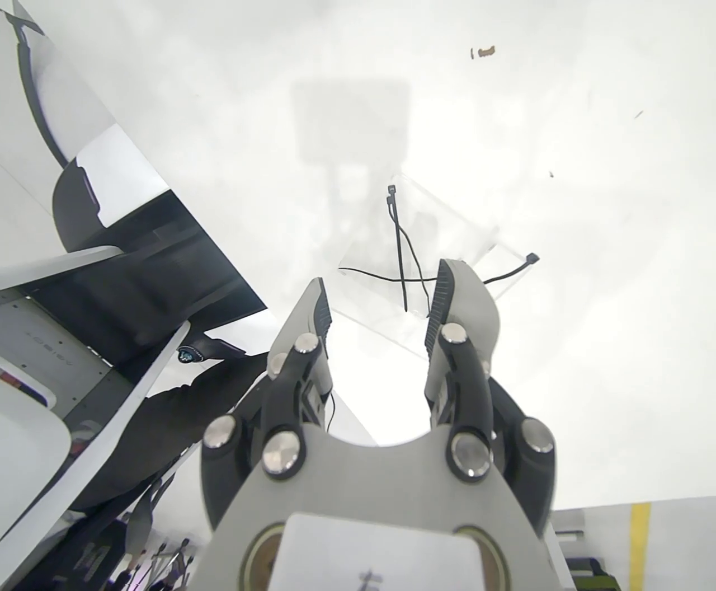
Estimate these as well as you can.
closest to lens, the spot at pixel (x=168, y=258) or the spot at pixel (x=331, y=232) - The spot at pixel (x=331, y=232).
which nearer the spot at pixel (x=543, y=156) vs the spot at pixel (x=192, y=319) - The spot at pixel (x=543, y=156).
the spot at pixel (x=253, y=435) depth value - 70 mm.
